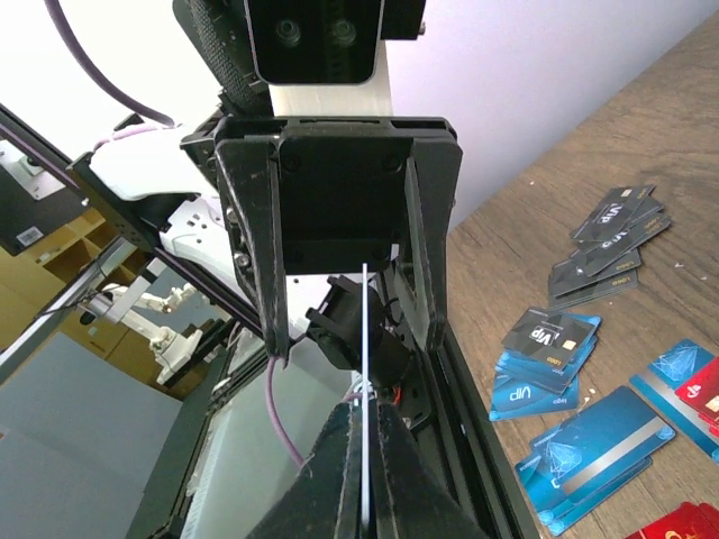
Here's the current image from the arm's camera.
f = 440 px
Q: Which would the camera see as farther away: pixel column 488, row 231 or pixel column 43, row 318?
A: Pixel column 43, row 318.
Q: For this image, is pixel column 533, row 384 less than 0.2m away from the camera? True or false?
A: False.
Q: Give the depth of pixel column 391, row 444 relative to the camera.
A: Approx. 0.073m.
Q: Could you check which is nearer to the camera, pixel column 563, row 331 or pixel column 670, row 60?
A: Pixel column 563, row 331.
